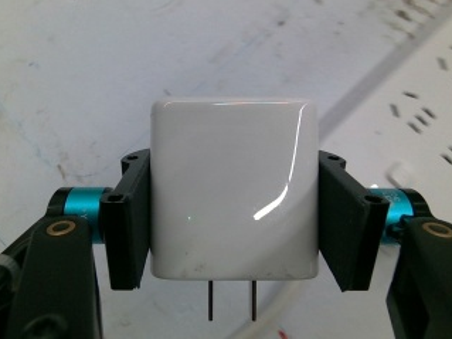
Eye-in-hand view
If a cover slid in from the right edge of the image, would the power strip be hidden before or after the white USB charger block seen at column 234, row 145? before
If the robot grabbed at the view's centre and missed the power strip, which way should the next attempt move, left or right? right
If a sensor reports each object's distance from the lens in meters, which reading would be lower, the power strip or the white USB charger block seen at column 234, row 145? the white USB charger block
